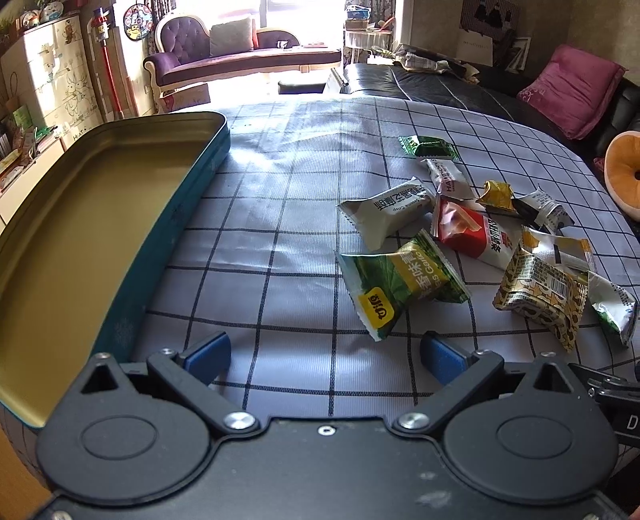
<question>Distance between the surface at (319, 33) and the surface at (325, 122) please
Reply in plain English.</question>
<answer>The real-world distance between the surface at (319, 33) and the surface at (325, 122) is approximately 269.0 cm.</answer>
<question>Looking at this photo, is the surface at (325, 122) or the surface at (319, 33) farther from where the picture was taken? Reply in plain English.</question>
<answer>For the surface at (325, 122) versus the surface at (319, 33), the deeper object is the surface at (319, 33).</answer>
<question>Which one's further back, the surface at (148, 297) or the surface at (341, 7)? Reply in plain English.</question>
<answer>Between the surface at (148, 297) and the surface at (341, 7), the greater distance from the camera belongs to the surface at (341, 7).</answer>
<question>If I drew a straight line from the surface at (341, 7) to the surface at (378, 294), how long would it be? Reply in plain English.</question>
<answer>Measured point to point, the surface at (341, 7) and the surface at (378, 294) are 286.4 cm apart.</answer>
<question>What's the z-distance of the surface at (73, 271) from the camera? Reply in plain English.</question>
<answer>The z-distance from the camera to the surface at (73, 271) is 16.1 cm.</answer>
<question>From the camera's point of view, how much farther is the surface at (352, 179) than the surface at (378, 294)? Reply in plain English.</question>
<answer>Subtracting the depth of the surface at (378, 294) from that of the surface at (352, 179) gives 8.6 cm.</answer>
